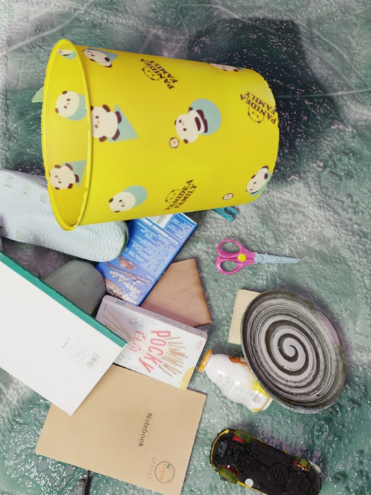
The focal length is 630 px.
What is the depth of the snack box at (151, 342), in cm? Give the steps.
Opposite edges: (95, 317), (200, 356)
Physical span across the view ~ 15.9 cm
Span in the image = sqrt((200 - 95)**2 + (356 - 317)**2) = 112 px
Depth = focal length * physical span / span in the image = 630 * 15.9 / 112 = 89.4 cm
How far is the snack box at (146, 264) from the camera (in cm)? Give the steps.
Opposite edges: (180, 212), (119, 298)
Physical span across the view ~ 15.3 cm
Span in the image = sqrt((180 - 119)**2 + (298 - 212)**2) = 105 px
Depth = focal length * physical span / span in the image = 630 * 15.3 / 105 = 91.8 cm
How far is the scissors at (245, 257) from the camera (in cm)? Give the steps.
Opposite edges: (220, 241), (296, 263)
Physical span across the view ~ 12.2 cm
Span in the image = sqrt((296 - 220)**2 + (263 - 241)**2) = 79 px
Depth = focal length * physical span / span in the image = 630 * 12.2 / 79 = 97.3 cm
